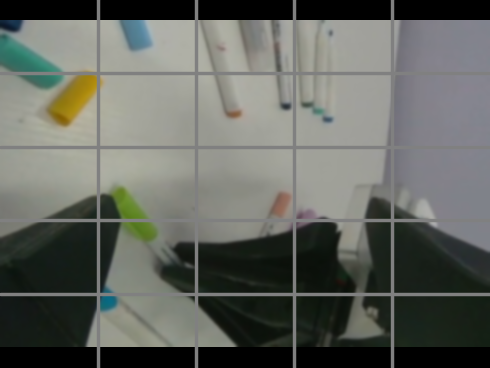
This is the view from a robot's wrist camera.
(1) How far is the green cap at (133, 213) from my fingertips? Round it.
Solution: 13 centimeters.
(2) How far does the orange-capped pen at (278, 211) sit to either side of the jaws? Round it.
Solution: Right by 3 centimeters.
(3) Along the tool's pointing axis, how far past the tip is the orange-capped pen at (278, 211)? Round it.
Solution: 15 centimeters.
